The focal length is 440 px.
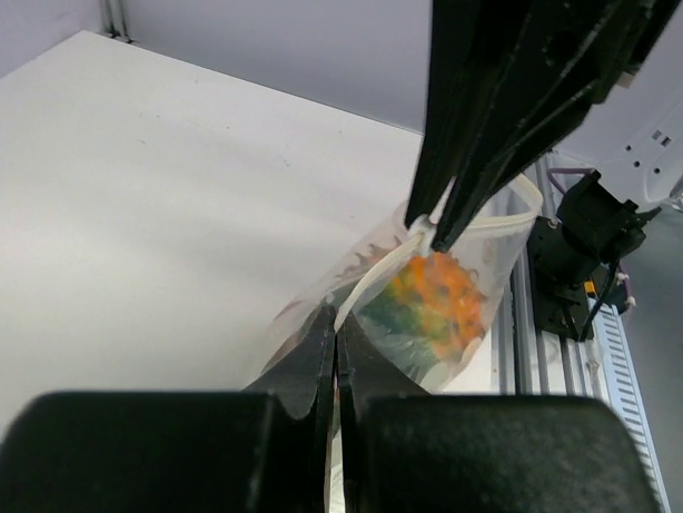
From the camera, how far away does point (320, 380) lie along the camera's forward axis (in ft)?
0.282

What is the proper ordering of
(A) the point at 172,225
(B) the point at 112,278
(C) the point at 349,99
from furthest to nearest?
(C) the point at 349,99
(A) the point at 172,225
(B) the point at 112,278

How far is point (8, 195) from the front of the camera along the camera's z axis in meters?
0.472

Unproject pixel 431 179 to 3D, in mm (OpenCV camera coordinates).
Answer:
(33, -28, 159)

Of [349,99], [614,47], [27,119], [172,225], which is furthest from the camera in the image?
[349,99]

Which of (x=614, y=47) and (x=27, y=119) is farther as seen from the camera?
(x=27, y=119)

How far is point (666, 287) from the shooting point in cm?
59.0

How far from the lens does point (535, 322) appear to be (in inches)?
19.72

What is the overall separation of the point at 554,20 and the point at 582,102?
5.4 centimetres

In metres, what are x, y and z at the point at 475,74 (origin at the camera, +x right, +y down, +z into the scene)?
(0.043, -0.059, 0.139)

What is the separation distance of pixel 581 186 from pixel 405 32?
392mm

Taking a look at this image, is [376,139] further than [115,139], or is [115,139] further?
[376,139]

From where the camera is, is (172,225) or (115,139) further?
(115,139)

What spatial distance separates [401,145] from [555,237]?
0.912 feet

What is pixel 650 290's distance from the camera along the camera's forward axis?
0.579 metres

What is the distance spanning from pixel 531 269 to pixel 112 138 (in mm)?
566

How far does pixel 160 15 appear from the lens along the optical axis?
2.462 feet

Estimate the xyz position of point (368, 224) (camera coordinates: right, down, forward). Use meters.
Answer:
(0.035, -0.041, 0.557)

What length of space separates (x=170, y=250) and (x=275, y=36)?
0.459m

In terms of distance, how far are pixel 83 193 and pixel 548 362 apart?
1.826ft

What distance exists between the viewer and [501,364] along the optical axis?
1.511 ft

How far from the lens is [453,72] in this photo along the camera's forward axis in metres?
0.137

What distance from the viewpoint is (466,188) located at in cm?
15.0
